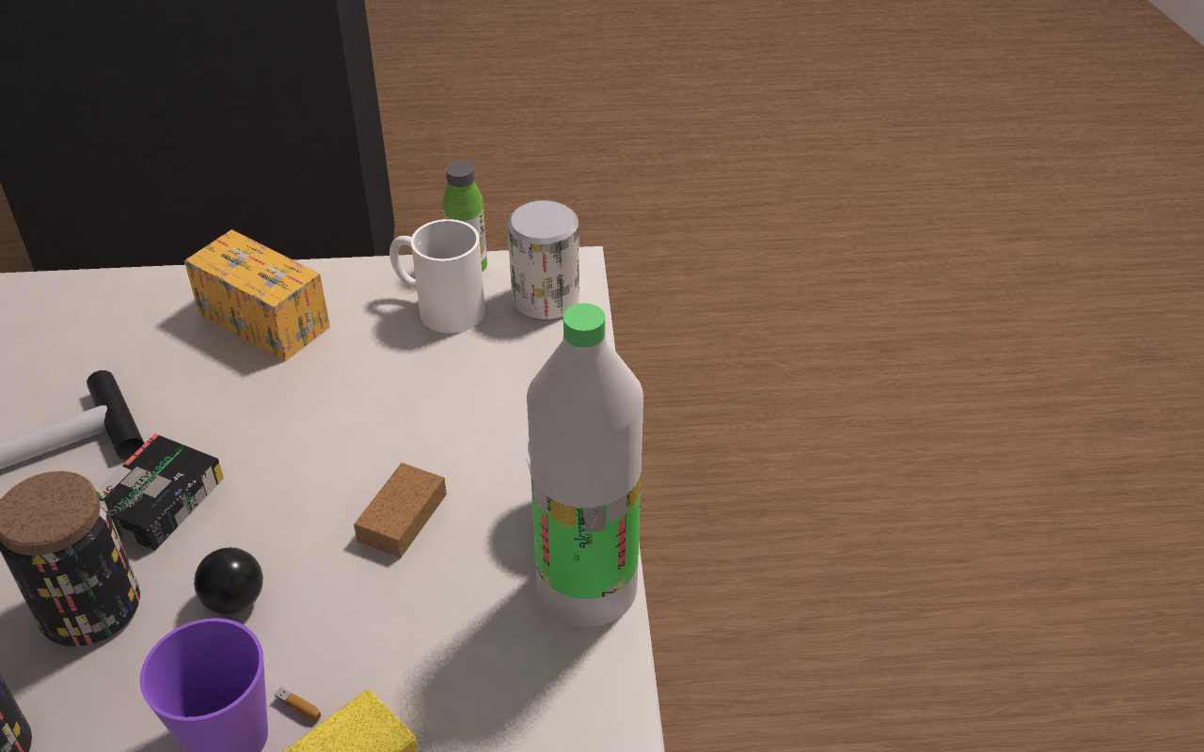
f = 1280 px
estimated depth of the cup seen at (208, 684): 1.01 metres
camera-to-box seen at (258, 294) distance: 1.30 metres
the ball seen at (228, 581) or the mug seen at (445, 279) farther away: The mug
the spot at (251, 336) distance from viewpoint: 1.35 metres
